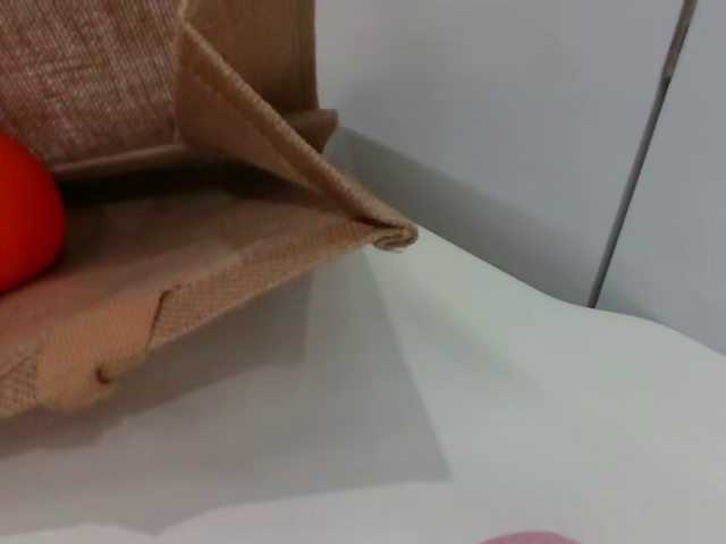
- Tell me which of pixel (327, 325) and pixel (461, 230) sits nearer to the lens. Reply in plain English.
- It's pixel (327, 325).
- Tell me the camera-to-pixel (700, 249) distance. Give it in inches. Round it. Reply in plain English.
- Roughly 12 in.
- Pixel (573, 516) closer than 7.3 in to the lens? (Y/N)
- N
